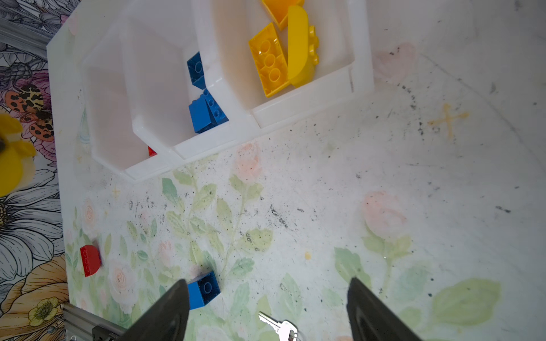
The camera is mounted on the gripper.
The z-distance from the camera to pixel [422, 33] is 16.3 cm.
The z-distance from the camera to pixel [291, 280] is 22.6 cm.
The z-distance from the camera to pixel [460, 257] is 15.6 cm.
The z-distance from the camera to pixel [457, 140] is 15.5 cm.
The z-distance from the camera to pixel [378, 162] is 18.1 cm.
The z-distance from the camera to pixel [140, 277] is 37.0 cm.
